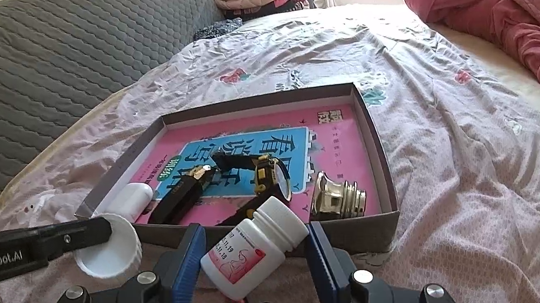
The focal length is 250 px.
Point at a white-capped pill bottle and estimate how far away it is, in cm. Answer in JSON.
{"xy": [247, 255], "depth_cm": 10.0}
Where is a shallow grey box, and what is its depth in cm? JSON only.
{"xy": [371, 232], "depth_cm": 14.1}
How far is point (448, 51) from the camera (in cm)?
41.3
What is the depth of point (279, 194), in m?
0.180
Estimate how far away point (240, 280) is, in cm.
9.7
